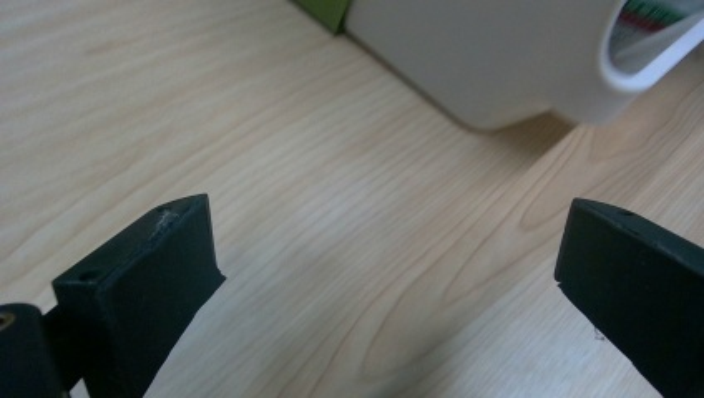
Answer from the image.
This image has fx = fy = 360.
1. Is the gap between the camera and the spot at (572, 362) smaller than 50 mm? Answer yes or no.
No.
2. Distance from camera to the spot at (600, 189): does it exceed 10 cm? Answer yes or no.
Yes.
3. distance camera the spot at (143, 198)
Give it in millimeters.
The camera is 153 mm from the spot at (143, 198).
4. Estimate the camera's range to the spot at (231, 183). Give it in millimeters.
159 mm from the camera.
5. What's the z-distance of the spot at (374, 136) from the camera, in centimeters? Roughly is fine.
17 cm or so.
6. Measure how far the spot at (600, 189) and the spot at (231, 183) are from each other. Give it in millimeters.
Just about 166 mm.
